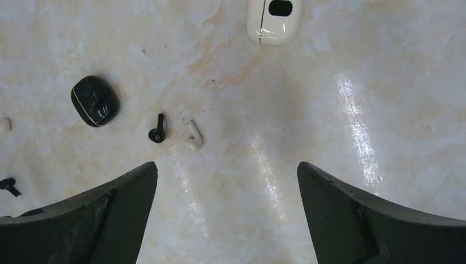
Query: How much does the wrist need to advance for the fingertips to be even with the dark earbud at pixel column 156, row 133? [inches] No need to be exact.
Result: 3 in
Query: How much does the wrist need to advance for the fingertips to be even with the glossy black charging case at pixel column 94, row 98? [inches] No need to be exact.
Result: 4 in
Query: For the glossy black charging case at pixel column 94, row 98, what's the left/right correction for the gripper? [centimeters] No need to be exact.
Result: left 14 cm
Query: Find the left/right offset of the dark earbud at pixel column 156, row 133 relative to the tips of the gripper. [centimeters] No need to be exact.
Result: left 8 cm
